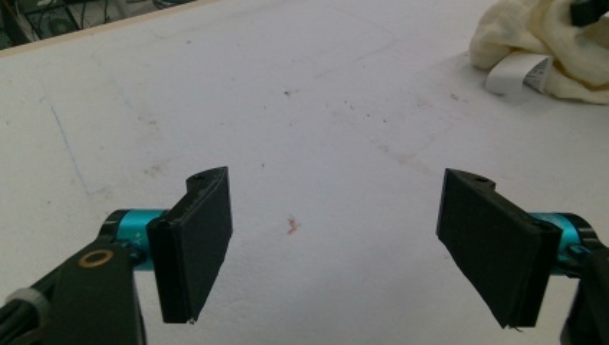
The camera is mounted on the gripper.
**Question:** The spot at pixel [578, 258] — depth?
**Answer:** 68 mm

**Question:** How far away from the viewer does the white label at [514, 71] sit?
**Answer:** 267 mm

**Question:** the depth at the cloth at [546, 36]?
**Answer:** 265 mm

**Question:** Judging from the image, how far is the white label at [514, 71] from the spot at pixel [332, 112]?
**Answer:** 164 mm

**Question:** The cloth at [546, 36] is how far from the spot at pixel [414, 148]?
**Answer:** 167 mm

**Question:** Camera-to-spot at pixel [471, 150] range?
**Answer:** 225 mm

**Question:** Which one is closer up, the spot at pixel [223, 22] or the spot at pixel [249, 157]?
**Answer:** The spot at pixel [249, 157]

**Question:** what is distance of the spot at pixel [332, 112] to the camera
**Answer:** 257 mm

